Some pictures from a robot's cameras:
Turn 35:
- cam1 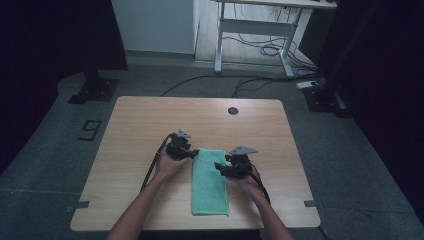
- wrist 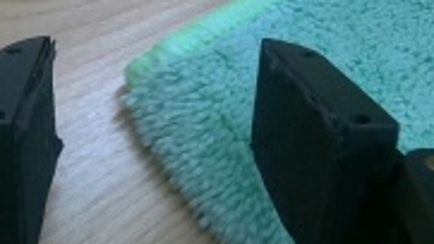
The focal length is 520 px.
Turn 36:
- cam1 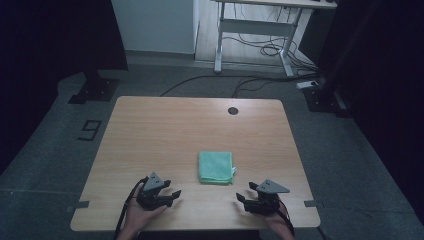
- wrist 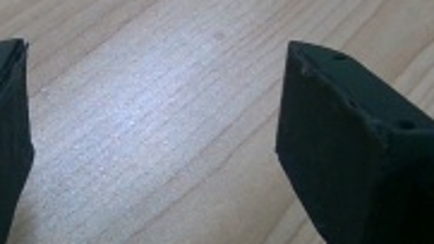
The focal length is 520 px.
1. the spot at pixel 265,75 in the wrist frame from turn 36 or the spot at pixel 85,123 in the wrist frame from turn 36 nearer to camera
spot at pixel 85,123 in the wrist frame from turn 36
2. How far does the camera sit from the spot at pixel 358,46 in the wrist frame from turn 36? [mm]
170
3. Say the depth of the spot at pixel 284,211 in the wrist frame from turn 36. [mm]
134
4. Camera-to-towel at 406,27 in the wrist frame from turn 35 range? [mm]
163
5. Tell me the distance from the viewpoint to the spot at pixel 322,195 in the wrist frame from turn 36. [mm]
94
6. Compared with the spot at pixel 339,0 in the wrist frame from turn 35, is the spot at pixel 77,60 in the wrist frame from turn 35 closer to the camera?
yes
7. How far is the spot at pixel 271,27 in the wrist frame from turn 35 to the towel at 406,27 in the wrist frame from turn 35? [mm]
45
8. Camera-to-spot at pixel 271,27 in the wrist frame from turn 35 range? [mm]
143
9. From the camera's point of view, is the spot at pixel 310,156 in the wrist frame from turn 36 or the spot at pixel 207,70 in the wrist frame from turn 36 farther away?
spot at pixel 207,70 in the wrist frame from turn 36
